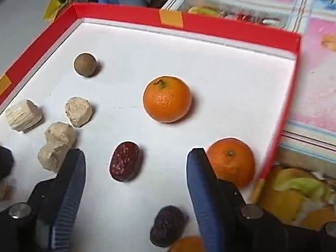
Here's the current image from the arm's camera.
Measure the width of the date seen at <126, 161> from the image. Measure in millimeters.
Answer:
21 mm.
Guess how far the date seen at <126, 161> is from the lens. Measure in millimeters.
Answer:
192 mm.
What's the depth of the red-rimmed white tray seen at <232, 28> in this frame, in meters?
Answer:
0.239 m.
